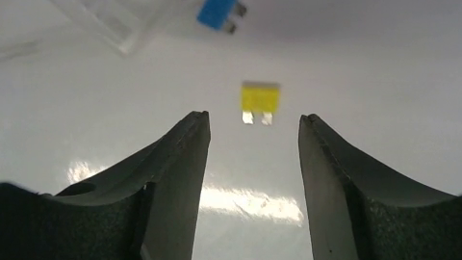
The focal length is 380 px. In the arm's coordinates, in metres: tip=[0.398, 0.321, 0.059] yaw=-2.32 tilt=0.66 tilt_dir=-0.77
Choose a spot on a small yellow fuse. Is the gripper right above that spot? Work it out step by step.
Small yellow fuse: at (259, 96)
Spot straight below the gripper: (248, 93)
Gap right in the picture ≈ 0.005 m
Gap up in the picture ≈ -0.002 m
Picture right, in the arm's axes = (cos(yaw), sin(yaw)) = (cos(-2.32), sin(-2.32)) = (-0.681, -0.732)
Picture up, in the arm's axes = (-sin(yaw), cos(yaw)) = (0.732, -0.681)
Move = gap right · picture right + gap up · picture up = 0.005 · (-0.681, -0.732) + (-0.002) · (0.732, -0.681) = (-0.005, -0.002) m
Goal = tip + move = (0.398, 0.321) + (-0.005, -0.002) = (0.393, 0.319) m
Distance to move = √((-0.005)² + (-0.002)²) = 0.005 m
Lined up (within 0.02 m)? 0.005 < 0.02, so yes
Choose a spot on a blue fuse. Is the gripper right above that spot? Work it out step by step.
Blue fuse: at (222, 5)
Spot straight below the gripper: (248, 93)
Gap right in the picture ≈ -0.012 m
Gap up in the picture ≈ 0.044 m
Picture right, in the arm's axes = (cos(yaw), sin(yaw)) = (cos(-2.32), sin(-2.32)) = (-0.681, -0.732)
Picture up, in the arm's axes = (-sin(yaw), cos(yaw)) = (0.732, -0.681)
Move = gap right · picture right + gap up · picture up = -0.012 · (-0.681, -0.732) + 0.044 · (0.732, -0.681) = (0.040, -0.021) m
Goal = tip + move = (0.398, 0.321) + (0.040, -0.021) = (0.438, 0.300) m
Distance to move = √(0.040² + (-0.021)²) = 0.045 m
Lined up (within 0.02 m)? 0.045 ≥ 0.02, so no
